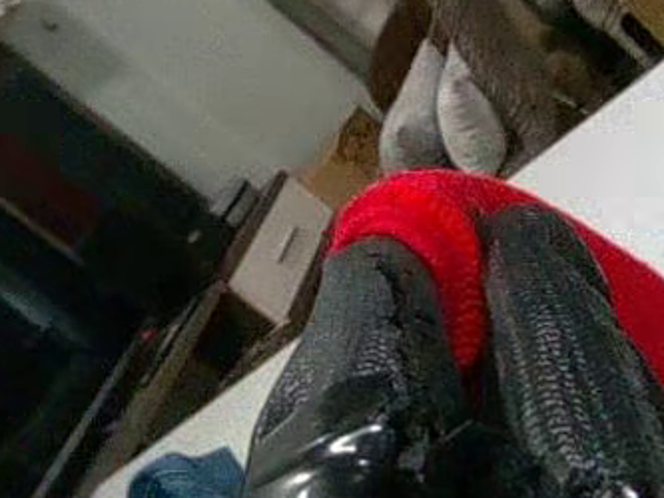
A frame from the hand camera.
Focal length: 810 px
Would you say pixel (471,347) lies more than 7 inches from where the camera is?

No.

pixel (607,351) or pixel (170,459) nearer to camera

Pixel (607,351).

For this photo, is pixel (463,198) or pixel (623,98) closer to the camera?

Pixel (463,198).

